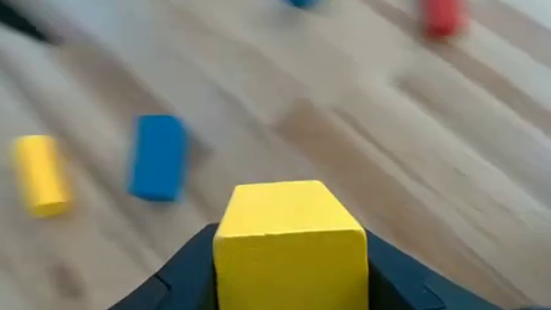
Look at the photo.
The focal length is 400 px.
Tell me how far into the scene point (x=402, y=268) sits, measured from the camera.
7.8 centimetres.

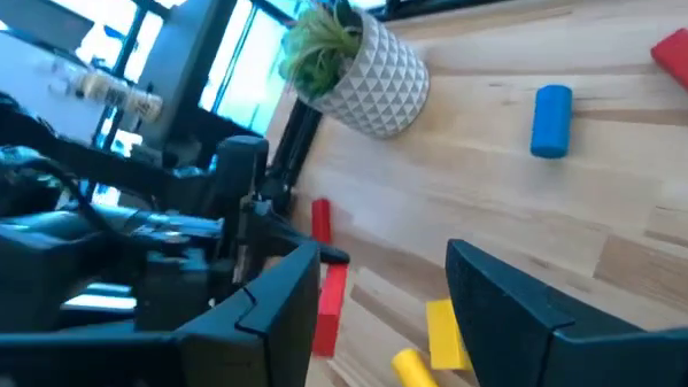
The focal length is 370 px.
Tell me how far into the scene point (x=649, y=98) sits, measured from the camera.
30.6 centimetres.

